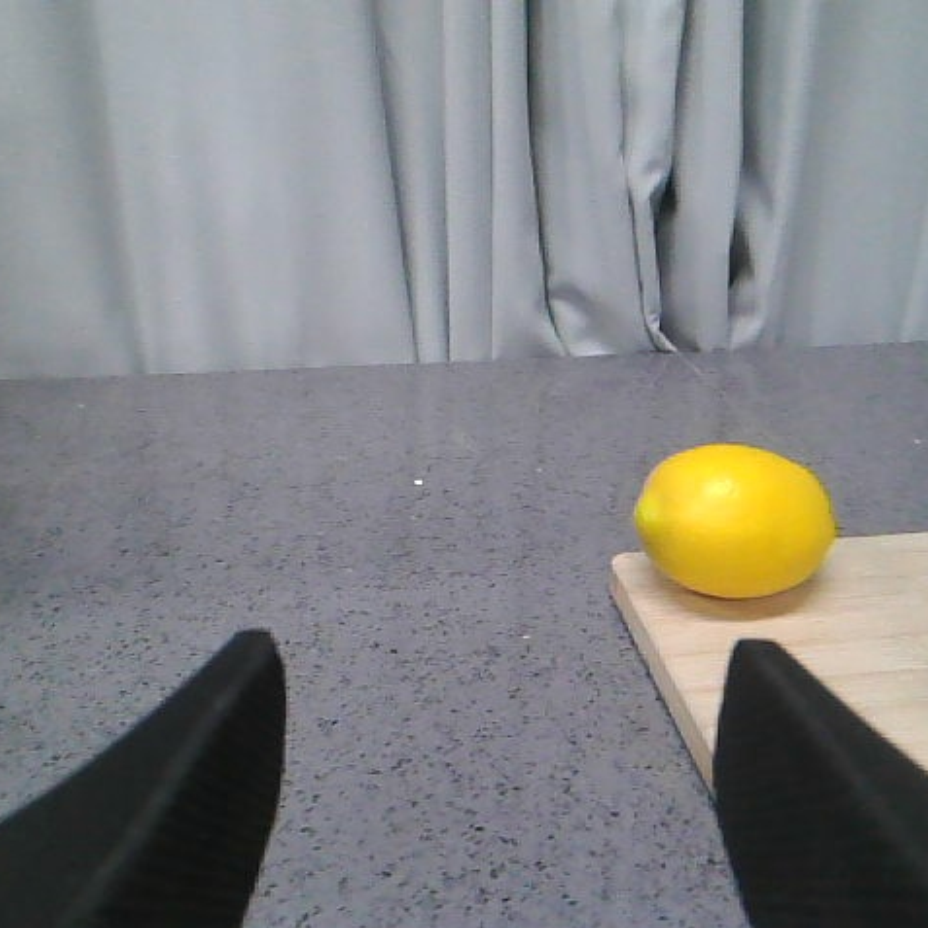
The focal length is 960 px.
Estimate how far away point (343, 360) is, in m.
0.723
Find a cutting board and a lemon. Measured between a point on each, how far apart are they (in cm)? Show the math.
Cutting board: pixel (921, 623), depth ≈ 40.0 cm
Lemon: pixel (734, 520), depth ≈ 37.4 cm
Gap in the image plane ≈ 9.4 cm
Depth gap = 40.0 − 37.4 = 2.6 cm
Distance = √(gap in the image plane² + depth gap²) = √(9.4² + 2.6²) = 9.8 cm
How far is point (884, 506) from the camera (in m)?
0.534
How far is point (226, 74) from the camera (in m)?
0.641
